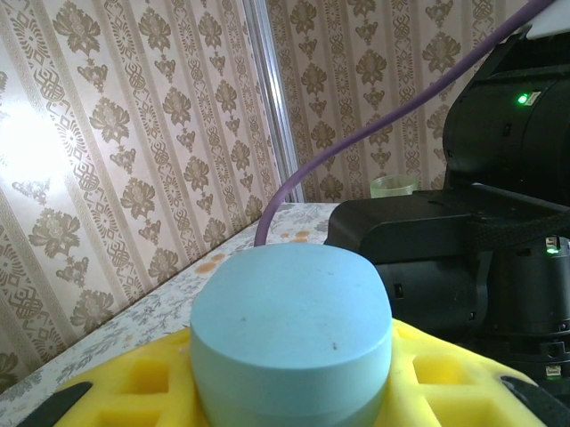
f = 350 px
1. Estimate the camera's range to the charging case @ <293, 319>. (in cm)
Around 6.0 cm
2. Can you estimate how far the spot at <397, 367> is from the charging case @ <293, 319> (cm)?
Around 2.2 cm
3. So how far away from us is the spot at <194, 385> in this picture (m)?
Around 0.062 m
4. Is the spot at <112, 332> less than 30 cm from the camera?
No
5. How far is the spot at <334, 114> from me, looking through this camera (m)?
Around 0.826 m
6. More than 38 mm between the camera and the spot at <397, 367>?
Yes
